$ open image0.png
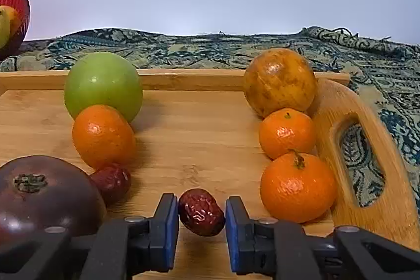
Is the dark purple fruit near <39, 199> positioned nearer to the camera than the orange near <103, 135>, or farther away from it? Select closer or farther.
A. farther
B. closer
B

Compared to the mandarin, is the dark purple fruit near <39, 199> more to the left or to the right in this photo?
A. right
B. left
B

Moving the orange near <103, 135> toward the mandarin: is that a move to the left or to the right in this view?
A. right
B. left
A

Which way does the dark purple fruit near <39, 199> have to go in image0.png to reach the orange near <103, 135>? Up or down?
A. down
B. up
B

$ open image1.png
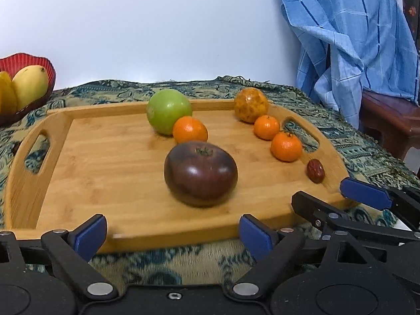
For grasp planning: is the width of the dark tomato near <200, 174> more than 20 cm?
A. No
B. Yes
A

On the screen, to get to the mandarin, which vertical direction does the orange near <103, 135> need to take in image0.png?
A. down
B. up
A

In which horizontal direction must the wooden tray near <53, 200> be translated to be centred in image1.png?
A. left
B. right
B

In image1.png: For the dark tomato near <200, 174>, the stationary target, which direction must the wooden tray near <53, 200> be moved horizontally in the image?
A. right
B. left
A

